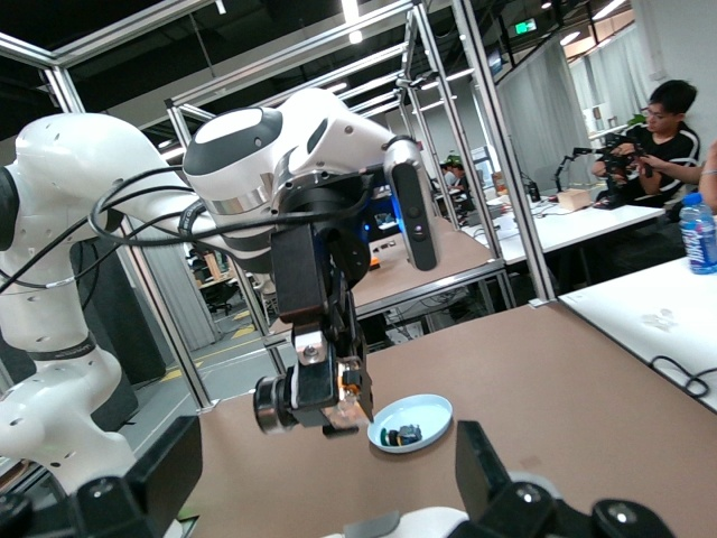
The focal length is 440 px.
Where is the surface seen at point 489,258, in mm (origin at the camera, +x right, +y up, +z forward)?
(608, 60, 2070)

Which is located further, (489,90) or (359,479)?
(489,90)

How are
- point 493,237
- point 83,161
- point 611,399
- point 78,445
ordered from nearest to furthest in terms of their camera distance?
point 83,161 < point 78,445 < point 611,399 < point 493,237

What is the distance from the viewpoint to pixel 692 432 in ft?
2.104

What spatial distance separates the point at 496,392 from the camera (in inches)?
36.39

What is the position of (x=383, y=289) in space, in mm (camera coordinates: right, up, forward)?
(111, -95, 2189)

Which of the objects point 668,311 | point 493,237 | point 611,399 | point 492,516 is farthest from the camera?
point 493,237

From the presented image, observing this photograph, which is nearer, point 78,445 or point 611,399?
point 78,445

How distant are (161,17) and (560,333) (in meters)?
1.408

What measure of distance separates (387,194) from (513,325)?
39.96 inches

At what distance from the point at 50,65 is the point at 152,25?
0.331 metres

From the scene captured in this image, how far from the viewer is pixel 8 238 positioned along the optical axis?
57.2 cm

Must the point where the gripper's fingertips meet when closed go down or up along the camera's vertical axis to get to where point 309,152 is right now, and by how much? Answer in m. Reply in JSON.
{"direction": "up", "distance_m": 0.149}

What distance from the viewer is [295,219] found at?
321 mm

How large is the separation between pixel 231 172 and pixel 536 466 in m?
0.638

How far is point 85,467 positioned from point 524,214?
1.200m

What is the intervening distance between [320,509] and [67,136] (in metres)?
0.694

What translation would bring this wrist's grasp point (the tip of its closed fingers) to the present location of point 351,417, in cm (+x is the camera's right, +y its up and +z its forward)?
(0.3, -4.4, 14.4)

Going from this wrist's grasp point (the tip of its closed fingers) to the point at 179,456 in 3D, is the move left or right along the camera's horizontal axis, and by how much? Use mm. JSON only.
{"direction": "left", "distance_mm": 45}

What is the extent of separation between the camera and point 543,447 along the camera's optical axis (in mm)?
718

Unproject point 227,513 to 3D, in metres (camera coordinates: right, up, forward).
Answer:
(-0.261, -0.475, 0.841)

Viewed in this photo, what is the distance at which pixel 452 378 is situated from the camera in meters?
1.059

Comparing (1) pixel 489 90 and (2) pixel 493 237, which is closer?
(1) pixel 489 90

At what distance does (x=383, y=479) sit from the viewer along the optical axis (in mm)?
783

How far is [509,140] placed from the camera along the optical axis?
4.049 feet

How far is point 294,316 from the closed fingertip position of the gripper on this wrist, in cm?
15.3

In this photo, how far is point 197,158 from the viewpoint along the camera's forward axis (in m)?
0.368
